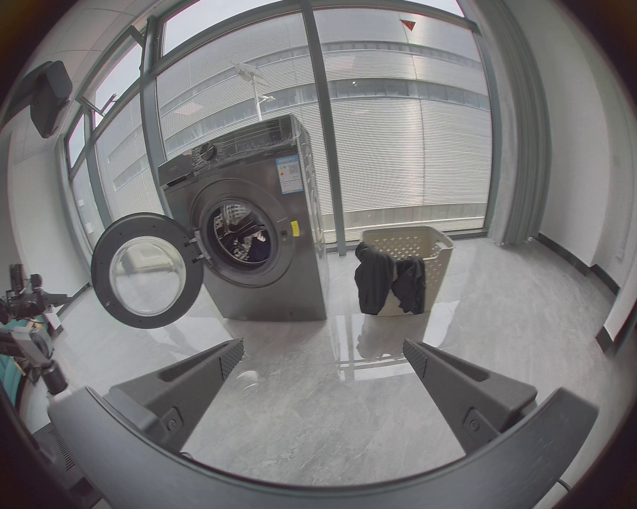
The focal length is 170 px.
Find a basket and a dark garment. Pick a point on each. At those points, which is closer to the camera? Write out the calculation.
Basket: at (425, 243), depth ~ 78.5 cm
Dark garment: at (375, 273), depth ~ 59.7 cm
Depths: 59.7 < 78.5
Answer: dark garment
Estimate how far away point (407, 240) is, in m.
0.812
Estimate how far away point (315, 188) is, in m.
0.743
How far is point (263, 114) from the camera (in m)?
0.990
